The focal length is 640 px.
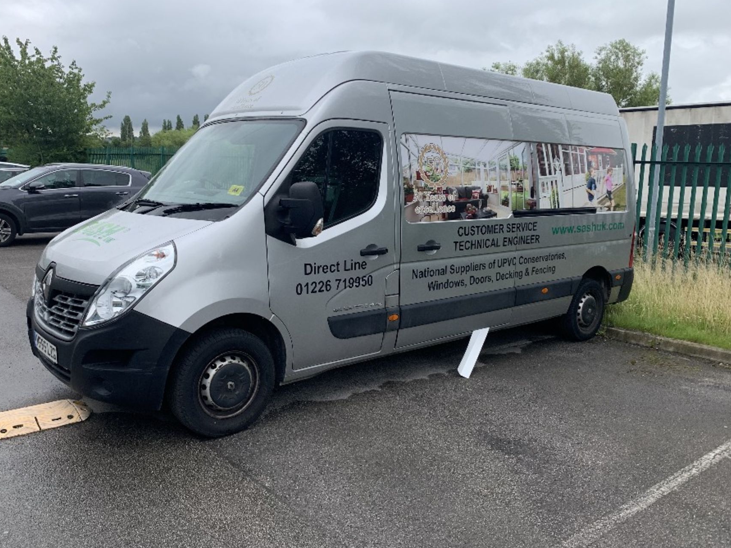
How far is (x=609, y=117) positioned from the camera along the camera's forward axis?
22.7 feet

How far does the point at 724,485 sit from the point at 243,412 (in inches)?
116

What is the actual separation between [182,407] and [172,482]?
1.60 ft

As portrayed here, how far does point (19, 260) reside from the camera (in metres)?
10.9

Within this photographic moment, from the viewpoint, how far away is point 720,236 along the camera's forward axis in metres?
9.33

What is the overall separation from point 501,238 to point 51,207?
10.3 metres

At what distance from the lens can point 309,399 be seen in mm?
4885

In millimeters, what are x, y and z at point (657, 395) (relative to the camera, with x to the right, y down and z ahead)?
(2376, 992, 5211)

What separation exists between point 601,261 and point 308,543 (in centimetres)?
480

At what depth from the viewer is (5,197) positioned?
12380 mm

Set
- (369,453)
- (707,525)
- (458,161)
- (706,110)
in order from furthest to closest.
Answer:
(706,110), (458,161), (369,453), (707,525)

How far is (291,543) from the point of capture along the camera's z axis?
10.0 feet

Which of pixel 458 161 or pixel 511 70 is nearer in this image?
pixel 458 161

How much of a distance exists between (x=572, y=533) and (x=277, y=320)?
2156 millimetres

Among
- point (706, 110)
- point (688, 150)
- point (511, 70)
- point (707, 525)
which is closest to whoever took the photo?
point (707, 525)

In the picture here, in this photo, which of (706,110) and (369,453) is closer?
(369,453)

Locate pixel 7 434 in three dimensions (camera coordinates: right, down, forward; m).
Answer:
(-2.31, 1.03, 4.11)

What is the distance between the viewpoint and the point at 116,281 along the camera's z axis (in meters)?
3.73

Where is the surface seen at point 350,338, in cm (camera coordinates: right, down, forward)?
(-11, 47, 465)

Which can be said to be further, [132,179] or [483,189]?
[132,179]

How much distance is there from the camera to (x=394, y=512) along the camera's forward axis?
132 inches

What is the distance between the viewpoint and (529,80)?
6.16 m

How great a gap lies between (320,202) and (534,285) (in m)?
2.76
